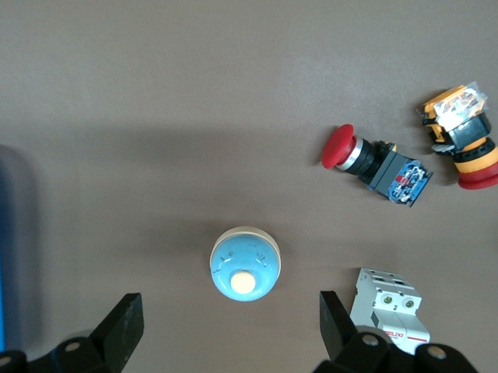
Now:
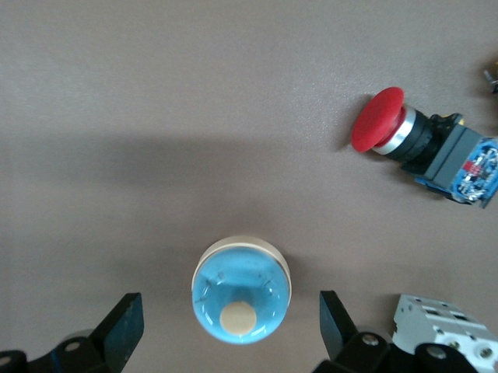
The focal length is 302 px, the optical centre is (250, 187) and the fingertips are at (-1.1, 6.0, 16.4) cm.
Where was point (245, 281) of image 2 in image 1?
[248, 257]
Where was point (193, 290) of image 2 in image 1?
[211, 263]
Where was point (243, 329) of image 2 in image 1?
[246, 291]
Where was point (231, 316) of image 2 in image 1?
[238, 282]
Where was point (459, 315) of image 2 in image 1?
[399, 281]
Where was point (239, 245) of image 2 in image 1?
[243, 233]
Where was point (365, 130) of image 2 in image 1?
[329, 153]
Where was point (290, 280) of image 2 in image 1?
[280, 257]
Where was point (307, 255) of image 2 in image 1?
[292, 239]
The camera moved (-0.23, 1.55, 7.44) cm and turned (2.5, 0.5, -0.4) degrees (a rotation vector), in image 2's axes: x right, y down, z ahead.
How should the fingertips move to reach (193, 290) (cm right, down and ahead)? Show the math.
Match in image 1: (211, 263)
Lens distortion: small
Without the rotation = (211, 263) rotated by (-2.5, -0.5, 0.4) degrees = (207, 277)
Parallax in x = 207 - 193 = 14 px
Pixels from centre = 207 - 250 = -43 px
Depth = (focal length · move right - pixels from centre · move ahead) / parallax = (302 · (-0.23) - (-43) · 7.44) / 14 = (-69.46 - (-319.92)) / 14 = 250.46 / 14 = 17.9 cm
Right of the camera = (x - centre x) · depth / focal length = (193 - 250) · 17.9 / 302 = -3.4 cm
Down from the camera = (y - centre y) · depth / focal length = (290 - 187) · 17.9 / 302 = 6.1 cm
From the fingertips = (right, down, depth) - fingertips = (-3.4, 6.1, 17.9) - (-1.1, 6.0, 16.4) = (-2.3, 0.1, 1.5) cm
Between the fingers? no
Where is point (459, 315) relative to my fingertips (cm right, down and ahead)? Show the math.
Match in image 1: (399, 281)
Lens distortion: small
Without the rotation = (399, 281) rotated by (-2.5, -0.5, 0.4) degrees = (397, 296)
Parallax in x = 397 - 459 = -62 px
Pixels from centre = 397 - 250 = 147 px
Depth = (focal length · move right - pixels from centre · move ahead) / parallax = (302 · (-0.23) - 147 · 7.44) / (-62) = (-69.46 - 1093.68) / (-62) = -1163.14 / (-62) = 18.8 cm
Right of the camera ≈ 13.2 cm
Down from the camera ≈ 8.0 cm
From the fingertips = (right, down, depth) - fingertips = (13.2, 8.0, 18.8) - (-1.1, 6.0, 16.4) = (14.3, 2.0, 2.4) cm
Between the fingers? no
